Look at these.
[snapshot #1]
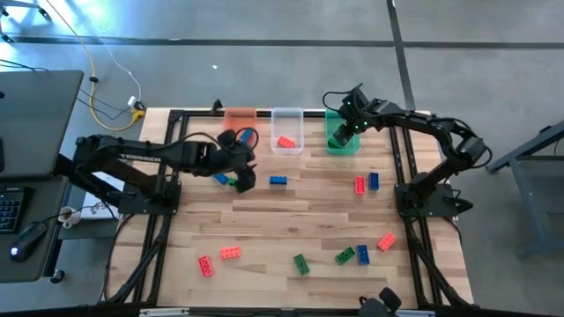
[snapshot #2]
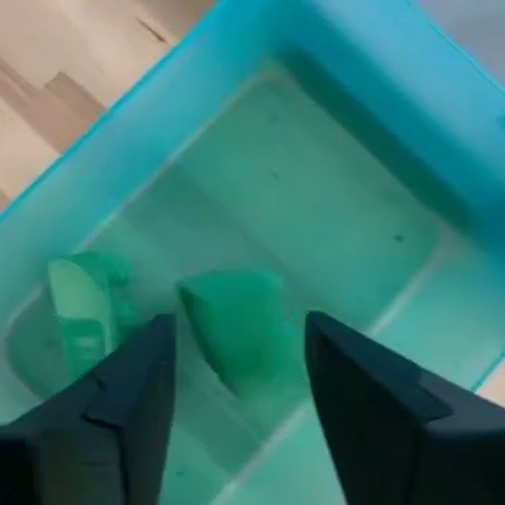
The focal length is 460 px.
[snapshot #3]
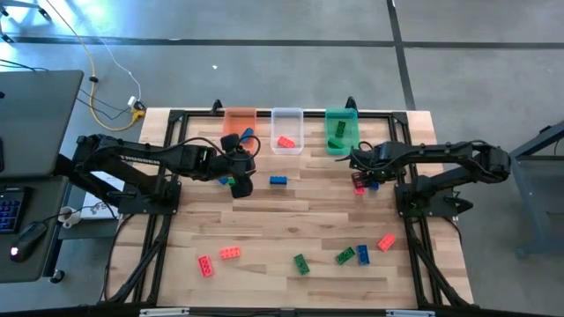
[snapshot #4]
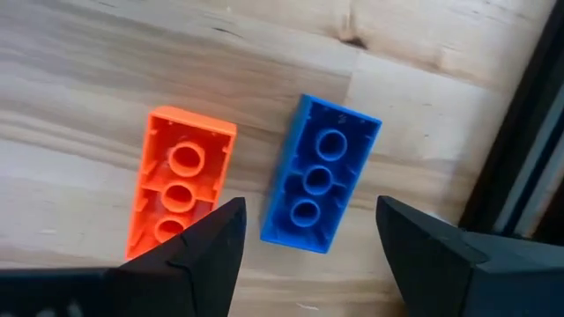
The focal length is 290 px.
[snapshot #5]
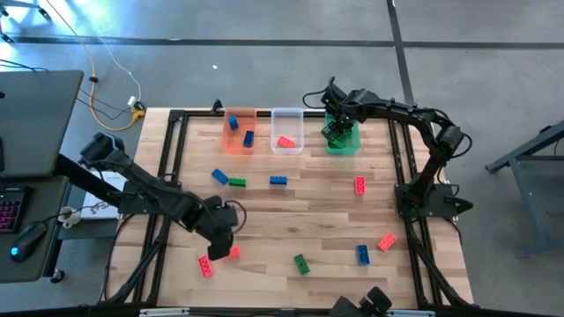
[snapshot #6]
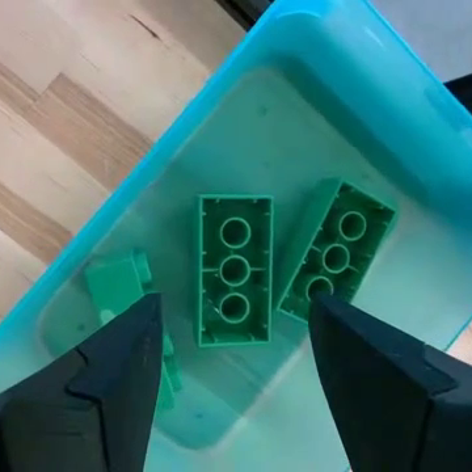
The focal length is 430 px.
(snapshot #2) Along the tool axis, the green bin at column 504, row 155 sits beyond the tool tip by 2.1 inches.
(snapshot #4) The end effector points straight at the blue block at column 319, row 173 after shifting 0.1 inches right and 0.2 inches up.
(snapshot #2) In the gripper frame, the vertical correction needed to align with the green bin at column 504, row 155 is 1.4 inches up.
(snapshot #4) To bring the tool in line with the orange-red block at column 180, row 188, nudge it left.
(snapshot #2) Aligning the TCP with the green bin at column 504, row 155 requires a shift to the right.
